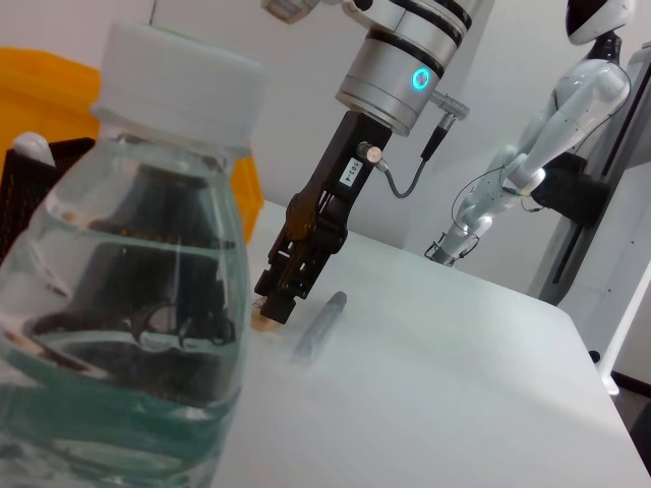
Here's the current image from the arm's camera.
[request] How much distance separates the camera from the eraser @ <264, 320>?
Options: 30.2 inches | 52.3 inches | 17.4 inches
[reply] 17.4 inches
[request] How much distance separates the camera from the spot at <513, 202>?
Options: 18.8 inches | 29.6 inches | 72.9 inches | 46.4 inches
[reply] 72.9 inches
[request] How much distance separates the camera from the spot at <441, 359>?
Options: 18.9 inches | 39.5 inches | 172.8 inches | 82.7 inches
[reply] 18.9 inches
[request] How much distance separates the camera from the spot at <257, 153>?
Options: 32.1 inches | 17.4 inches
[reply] 32.1 inches
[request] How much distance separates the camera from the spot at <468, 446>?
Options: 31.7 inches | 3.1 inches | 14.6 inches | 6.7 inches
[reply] 14.6 inches
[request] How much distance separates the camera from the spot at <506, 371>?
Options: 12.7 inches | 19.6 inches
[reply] 19.6 inches
